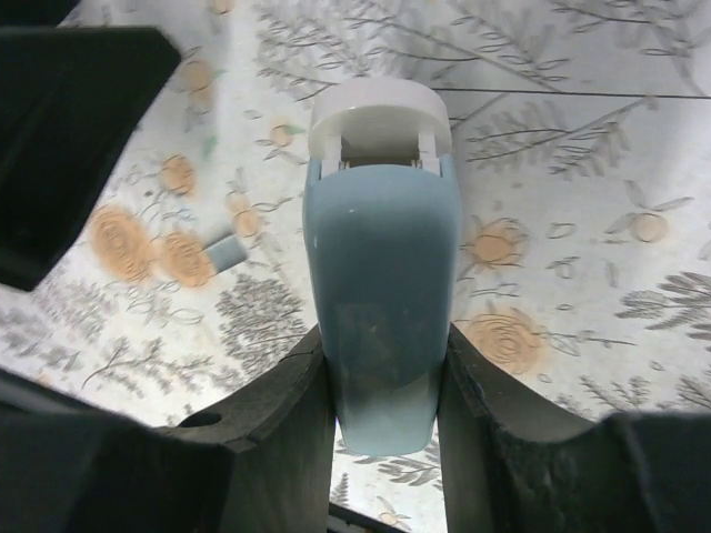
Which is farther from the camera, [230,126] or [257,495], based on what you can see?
[230,126]

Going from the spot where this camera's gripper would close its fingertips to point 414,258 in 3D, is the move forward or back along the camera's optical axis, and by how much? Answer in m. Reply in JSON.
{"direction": "back", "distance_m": 0.065}

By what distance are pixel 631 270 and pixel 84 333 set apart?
28.1 centimetres

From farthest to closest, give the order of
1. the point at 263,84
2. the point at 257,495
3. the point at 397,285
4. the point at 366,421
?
1. the point at 263,84
2. the point at 366,421
3. the point at 397,285
4. the point at 257,495

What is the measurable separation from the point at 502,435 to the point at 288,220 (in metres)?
0.150

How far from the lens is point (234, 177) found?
0.665 feet

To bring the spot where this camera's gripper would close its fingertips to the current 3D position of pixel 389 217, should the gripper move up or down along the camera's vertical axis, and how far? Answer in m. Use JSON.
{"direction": "up", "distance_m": 0.028}

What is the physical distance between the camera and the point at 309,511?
9.4 centimetres

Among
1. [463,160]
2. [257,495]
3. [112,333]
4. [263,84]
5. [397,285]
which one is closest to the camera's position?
[257,495]

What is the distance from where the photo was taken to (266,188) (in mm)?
198

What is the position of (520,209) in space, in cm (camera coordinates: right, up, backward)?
(5.5, 1.9, -15.7)

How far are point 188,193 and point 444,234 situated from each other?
0.537 ft

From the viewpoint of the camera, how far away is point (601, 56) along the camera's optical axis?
5.26 inches

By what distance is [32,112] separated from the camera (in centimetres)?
13.4

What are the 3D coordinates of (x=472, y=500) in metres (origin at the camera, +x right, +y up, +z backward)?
(0.020, -0.041, -0.081)

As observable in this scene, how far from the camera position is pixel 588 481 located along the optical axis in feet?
0.134

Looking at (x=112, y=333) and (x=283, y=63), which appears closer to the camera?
(x=283, y=63)

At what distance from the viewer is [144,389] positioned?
277 millimetres

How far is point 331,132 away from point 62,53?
0.088m

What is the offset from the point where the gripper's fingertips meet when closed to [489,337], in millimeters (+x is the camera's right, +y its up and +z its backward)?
(40, -7, -29)

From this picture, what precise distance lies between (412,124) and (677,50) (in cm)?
8.8

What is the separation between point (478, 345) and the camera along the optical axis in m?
0.181

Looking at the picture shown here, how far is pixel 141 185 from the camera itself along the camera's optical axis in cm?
22.6

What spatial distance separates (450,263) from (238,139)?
0.446ft

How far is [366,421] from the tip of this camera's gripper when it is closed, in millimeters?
32

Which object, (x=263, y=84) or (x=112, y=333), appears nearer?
(x=263, y=84)

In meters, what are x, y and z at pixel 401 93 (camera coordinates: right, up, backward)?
(0.009, 0.034, -0.094)
